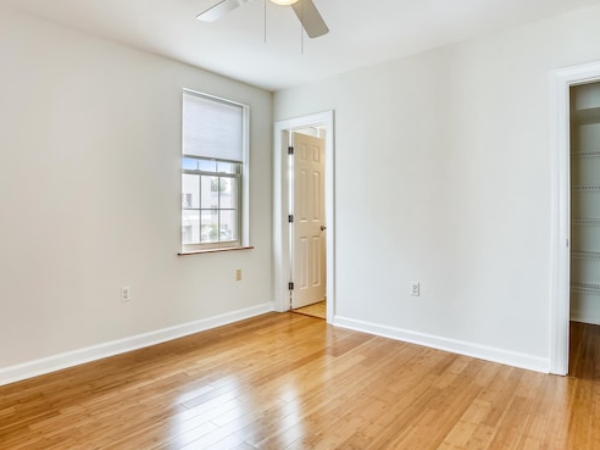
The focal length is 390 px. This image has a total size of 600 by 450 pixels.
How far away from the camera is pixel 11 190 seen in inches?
101

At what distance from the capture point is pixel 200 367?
2838 mm

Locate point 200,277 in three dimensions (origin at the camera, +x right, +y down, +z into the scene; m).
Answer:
(-0.94, 0.50, 3.70)

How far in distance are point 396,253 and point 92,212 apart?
8.27 feet

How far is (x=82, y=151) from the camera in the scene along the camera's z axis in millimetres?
2900

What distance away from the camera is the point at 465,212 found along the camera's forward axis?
3.09 meters

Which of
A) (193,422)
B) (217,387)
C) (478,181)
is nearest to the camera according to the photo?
(193,422)

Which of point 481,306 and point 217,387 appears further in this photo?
point 481,306

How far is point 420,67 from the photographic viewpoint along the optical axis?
10.7ft

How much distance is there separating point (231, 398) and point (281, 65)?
2.78 metres

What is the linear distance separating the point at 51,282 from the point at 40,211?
0.50m

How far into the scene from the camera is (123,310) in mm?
3165

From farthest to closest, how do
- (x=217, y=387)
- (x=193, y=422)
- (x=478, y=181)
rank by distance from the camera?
(x=478, y=181), (x=217, y=387), (x=193, y=422)

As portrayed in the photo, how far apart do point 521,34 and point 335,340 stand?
9.13 ft

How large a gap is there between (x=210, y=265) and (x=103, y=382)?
1421mm

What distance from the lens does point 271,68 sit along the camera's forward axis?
3637 millimetres

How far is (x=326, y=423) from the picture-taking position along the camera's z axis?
2.09 m

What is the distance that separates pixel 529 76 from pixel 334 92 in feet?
5.58

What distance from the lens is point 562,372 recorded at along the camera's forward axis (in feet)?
8.79

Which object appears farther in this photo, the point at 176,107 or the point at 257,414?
the point at 176,107

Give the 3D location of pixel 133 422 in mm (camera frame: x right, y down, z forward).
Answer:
(-887, 1052, 2098)

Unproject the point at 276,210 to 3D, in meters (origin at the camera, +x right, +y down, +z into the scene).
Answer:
(-0.27, -0.17, 4.37)
